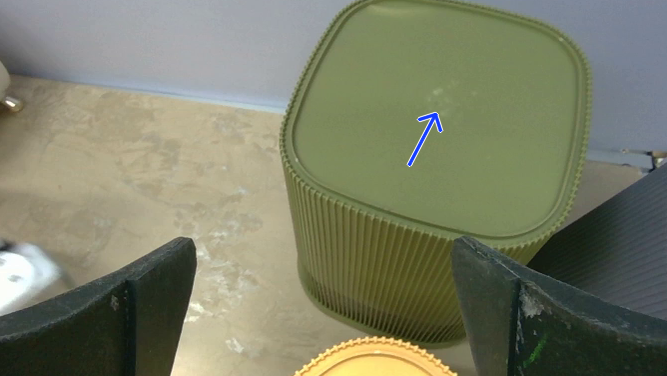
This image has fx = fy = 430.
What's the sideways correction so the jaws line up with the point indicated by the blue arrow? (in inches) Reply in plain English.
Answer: I need to move sideways to line up with the point indicated by the blue arrow, and the move is 3.0 inches to the right.
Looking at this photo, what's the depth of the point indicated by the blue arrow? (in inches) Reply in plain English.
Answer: The point indicated by the blue arrow is at a depth of 11.7 inches.
